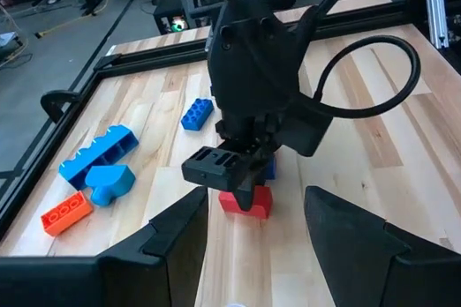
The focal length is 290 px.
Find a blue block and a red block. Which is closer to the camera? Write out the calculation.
Blue block: pixel (109, 147), depth: about 47.5 cm
Red block: pixel (259, 211), depth: about 35.1 cm
Compare the depths: 35.1 < 47.5
Closer to the camera: red block
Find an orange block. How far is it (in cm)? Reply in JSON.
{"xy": [59, 219], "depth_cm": 40.0}
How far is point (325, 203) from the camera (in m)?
0.088
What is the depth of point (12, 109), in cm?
258.5
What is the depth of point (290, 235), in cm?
33.5
